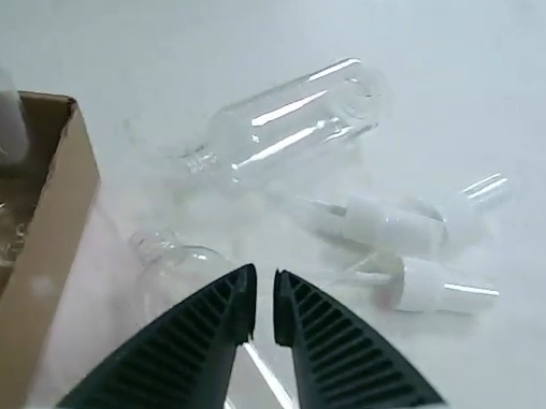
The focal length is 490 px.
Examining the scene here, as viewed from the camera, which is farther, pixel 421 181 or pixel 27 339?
pixel 421 181

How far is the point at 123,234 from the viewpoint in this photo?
9.28 inches

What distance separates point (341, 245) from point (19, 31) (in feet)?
0.82

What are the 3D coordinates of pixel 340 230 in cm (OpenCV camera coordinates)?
(3.5, 1.3, 25.1)

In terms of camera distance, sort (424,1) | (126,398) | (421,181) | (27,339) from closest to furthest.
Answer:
(126,398) → (27,339) → (421,181) → (424,1)

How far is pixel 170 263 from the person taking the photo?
23.0 cm

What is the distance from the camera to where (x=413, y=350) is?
8.45 inches

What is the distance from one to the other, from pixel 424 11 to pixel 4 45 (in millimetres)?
297

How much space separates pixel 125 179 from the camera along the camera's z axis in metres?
0.25

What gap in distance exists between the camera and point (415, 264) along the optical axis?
23.1cm

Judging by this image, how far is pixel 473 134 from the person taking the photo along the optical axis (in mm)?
301

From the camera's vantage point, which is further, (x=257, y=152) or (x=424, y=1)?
(x=424, y=1)

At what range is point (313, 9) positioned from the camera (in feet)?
1.18

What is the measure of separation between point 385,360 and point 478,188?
20.8 cm

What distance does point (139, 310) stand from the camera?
215 millimetres

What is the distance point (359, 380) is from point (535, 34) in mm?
375

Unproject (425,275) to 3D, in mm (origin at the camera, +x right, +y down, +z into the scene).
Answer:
(72, 33, 231)

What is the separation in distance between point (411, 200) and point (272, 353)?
0.11 meters

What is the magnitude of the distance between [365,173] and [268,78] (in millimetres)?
91

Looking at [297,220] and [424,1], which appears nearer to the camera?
[297,220]

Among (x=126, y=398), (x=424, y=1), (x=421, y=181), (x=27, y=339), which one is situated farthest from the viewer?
(x=424, y=1)

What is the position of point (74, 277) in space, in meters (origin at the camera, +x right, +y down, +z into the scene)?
(-0.090, 0.033, 0.221)

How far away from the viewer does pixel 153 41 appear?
0.32 meters
